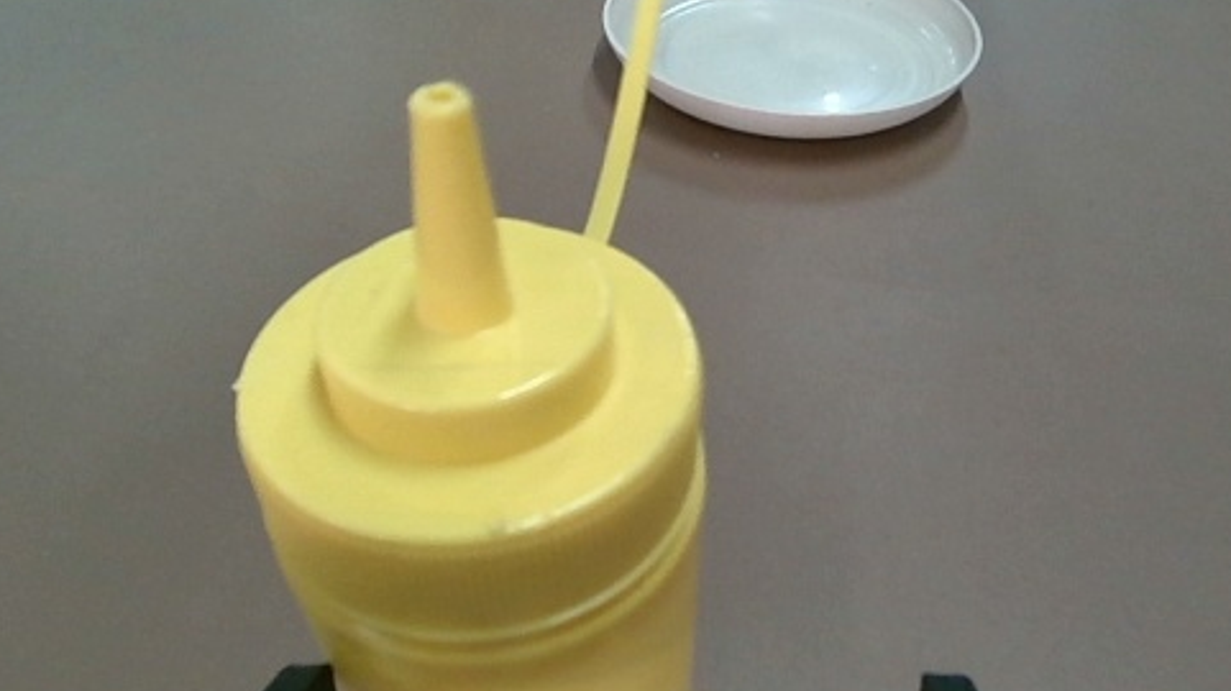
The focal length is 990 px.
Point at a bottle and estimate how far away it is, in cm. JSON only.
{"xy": [495, 564], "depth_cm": 11.5}
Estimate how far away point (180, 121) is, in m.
0.471
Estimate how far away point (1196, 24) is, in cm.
59.5
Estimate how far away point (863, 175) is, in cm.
45.8
